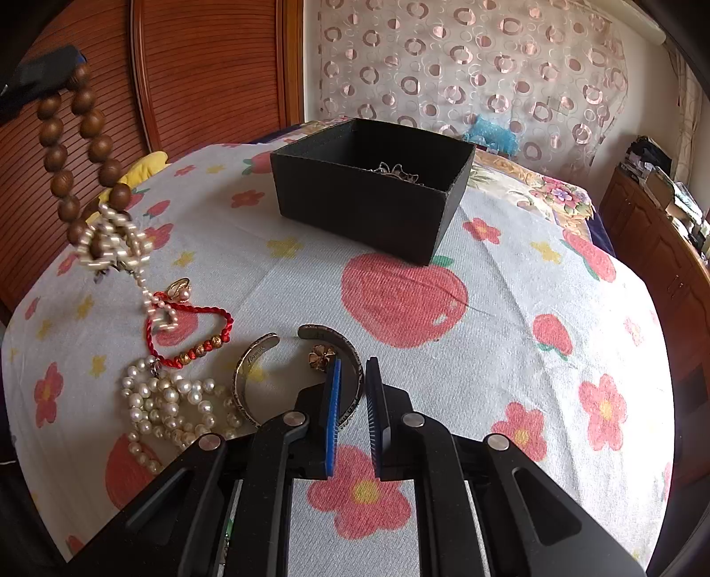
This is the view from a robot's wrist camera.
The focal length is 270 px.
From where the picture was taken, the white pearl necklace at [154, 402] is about 10.5 centimetres away.
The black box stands 5.7 centimetres high.
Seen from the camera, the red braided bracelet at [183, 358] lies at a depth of 12.6 centimetres.
